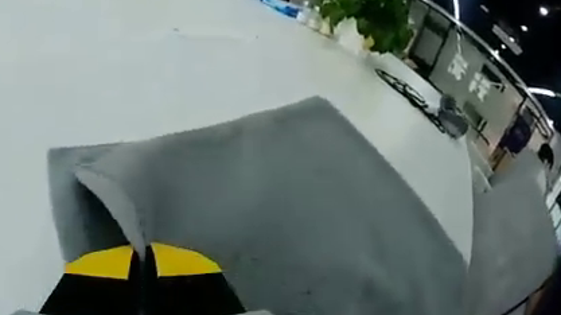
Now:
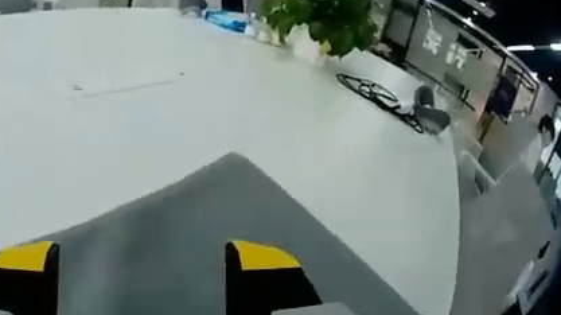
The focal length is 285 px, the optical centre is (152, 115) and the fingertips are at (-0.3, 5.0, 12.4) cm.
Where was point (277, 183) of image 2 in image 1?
[356, 128]
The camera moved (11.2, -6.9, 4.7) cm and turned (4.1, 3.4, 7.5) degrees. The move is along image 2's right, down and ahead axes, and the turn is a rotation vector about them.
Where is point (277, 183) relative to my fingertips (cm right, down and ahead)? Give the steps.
Match in image 1: (356, 128)
Lens distortion: too large to triangulate
Depth by eye ≈ 30.0 cm
Right of the camera ≈ 14.4 cm
Down from the camera ≈ 7.9 cm
Offset = (right, down, depth) − fingertips = (14.4, 7.9, 30.0) − (-0.3, 5.0, 12.4) = (14.7, 2.9, 17.6) cm
If I closed now, would that point be between the fingertips? no
